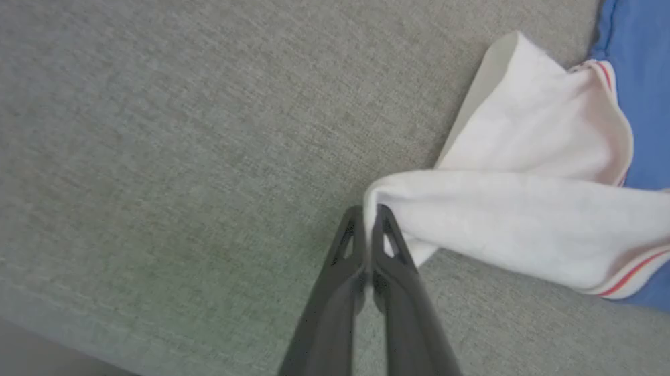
Estimate the true distance between the spot at pixel (x=277, y=2) and the spot at pixel (x=382, y=130). A rough figure will do.
=> 5cm
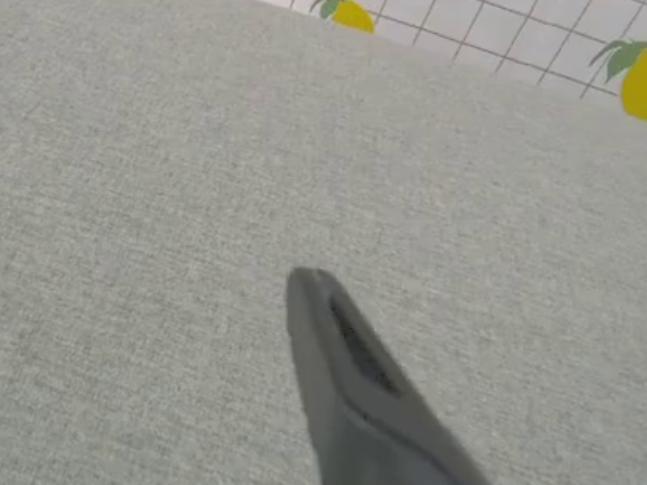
Estimate the true distance between the spot at pixel (x=636, y=47) and the spot at pixel (x=201, y=10). A rough figure will do.
=> 68cm
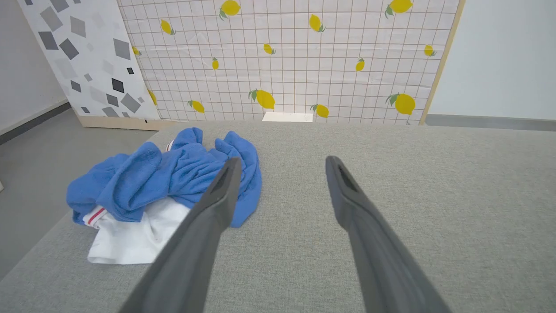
Estimate the true distance between the spot at pixel (x=506, y=304) and the spot at pixel (x=236, y=107). A rough figure will do.
=> 98cm
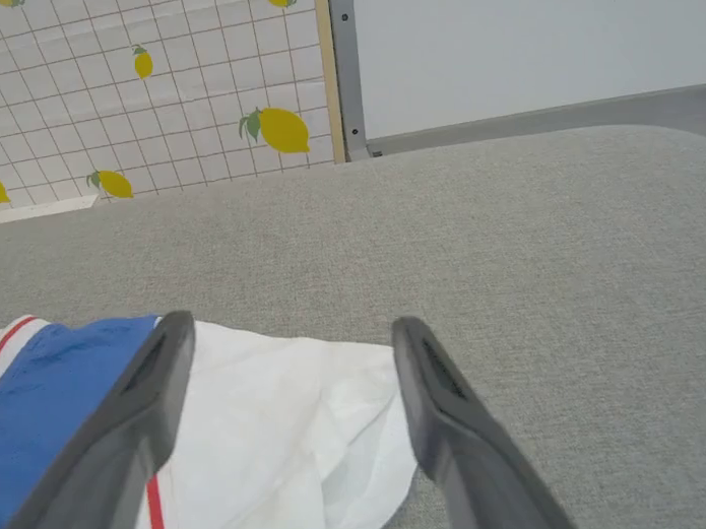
Estimate the true distance between the spot at pixel (x=245, y=389) and the spot at pixel (x=676, y=461). A rough figure will do.
=> 16cm
